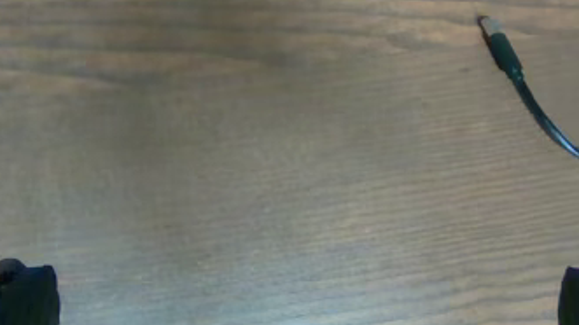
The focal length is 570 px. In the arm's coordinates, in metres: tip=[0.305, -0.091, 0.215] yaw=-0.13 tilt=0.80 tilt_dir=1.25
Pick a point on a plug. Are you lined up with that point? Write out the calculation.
Plug: at (497, 44)
Spot straight below the gripper: (227, 285)
Gap right in the picture ≈ 0.167 m
Gap up in the picture ≈ 0.152 m
Picture right, in the arm's axes = (cos(yaw), sin(yaw)) = (cos(-0.13), sin(-0.13)) = (0.992, -0.130)
Picture up, in the arm's axes = (-sin(yaw), cos(yaw)) = (0.130, 0.992)
Move = gap right * picture right + gap up * picture up = 0.167 * (0.992, -0.130) + 0.152 * (0.130, 0.992) = (0.185, 0.129) m
New position = tip + move = (0.305, -0.091) + (0.185, 0.129) = (0.490, 0.038) m
Distance to move = sqrt(0.185^2 + 0.129^2) = 0.226 m
Lined up (within 0.02 m)? 0.226 >= 0.02, so no
